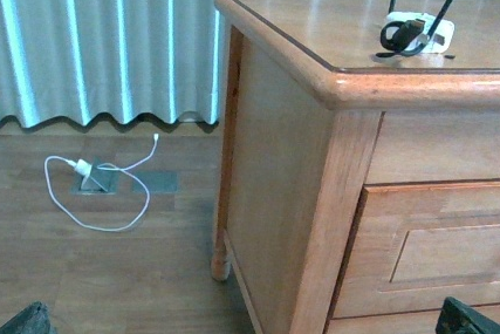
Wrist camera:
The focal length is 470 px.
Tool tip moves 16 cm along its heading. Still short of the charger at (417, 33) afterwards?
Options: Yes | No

Yes

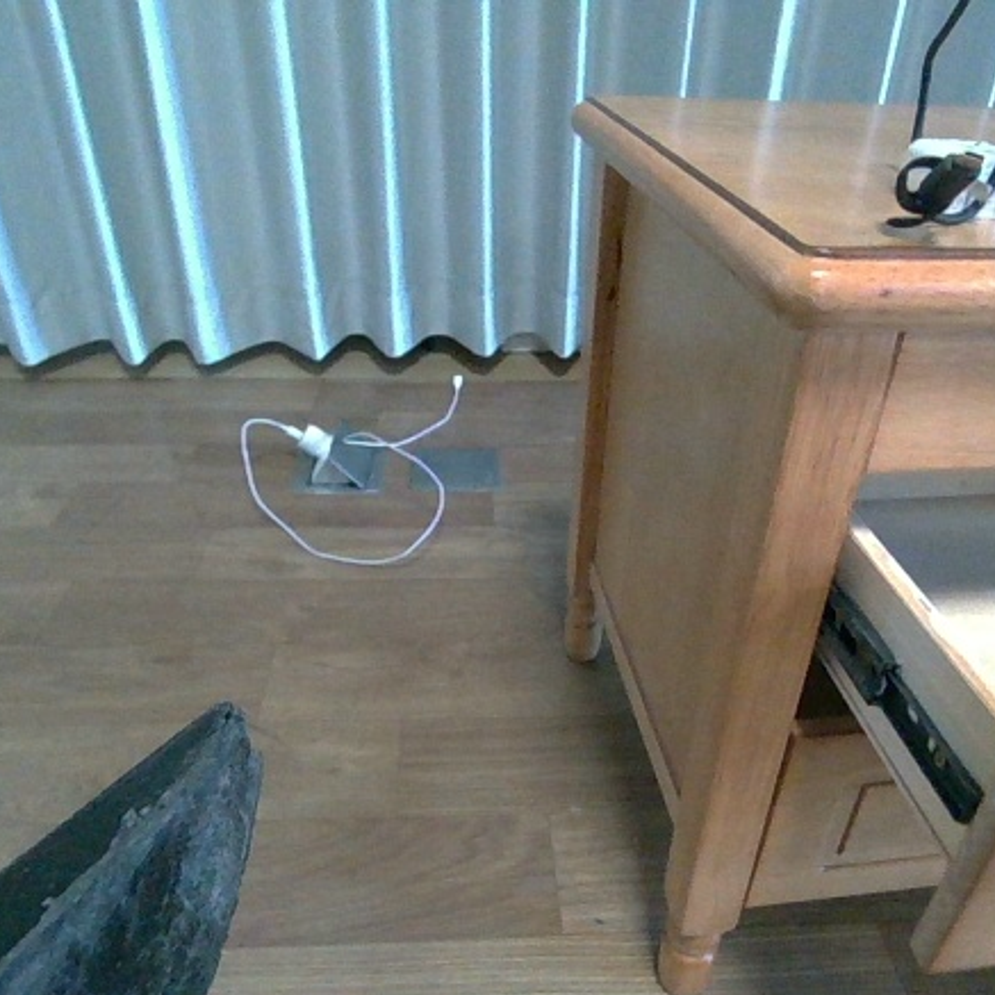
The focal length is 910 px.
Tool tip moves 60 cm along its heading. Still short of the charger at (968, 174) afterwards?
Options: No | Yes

No

